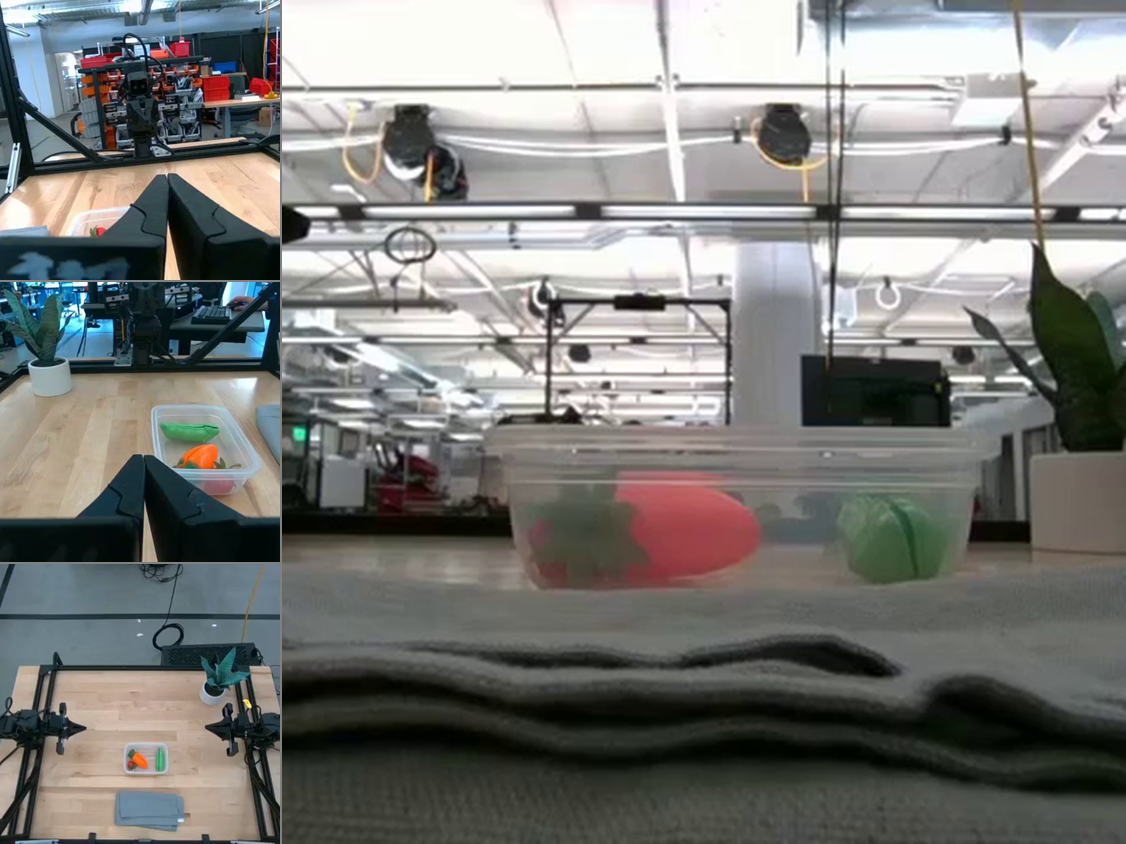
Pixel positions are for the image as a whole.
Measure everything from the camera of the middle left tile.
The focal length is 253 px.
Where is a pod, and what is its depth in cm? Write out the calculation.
Location: (190, 428)
Edges: (162, 431), (217, 434)
Apparent span = √((217 − 162)² + (434 − 431)²) = 55 px
Physical span ≈ 8.7 cm
Depth = focal length × physical span ÷ apparent span = 253 × 8.7 ÷ 55 = 40.0 cm
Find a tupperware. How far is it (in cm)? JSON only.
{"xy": [204, 447], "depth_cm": 34.6}
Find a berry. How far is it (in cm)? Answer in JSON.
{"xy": [213, 486], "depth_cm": 29.8}
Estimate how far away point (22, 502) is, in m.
0.315
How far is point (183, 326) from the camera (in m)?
1.000
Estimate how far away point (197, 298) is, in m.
1.338
